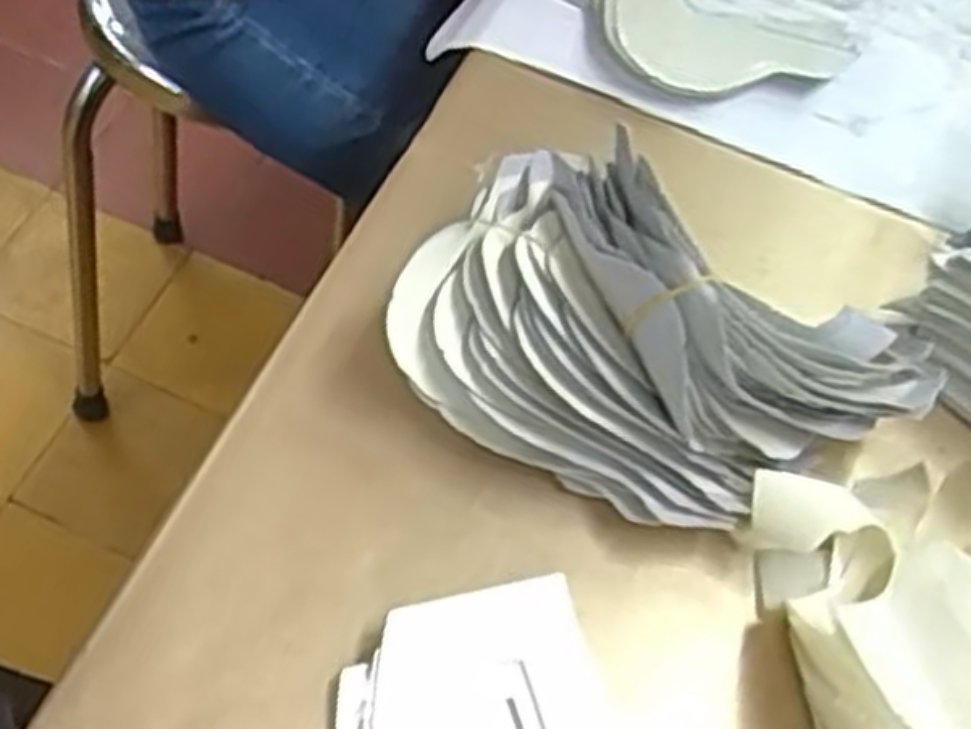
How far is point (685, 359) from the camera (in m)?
0.418
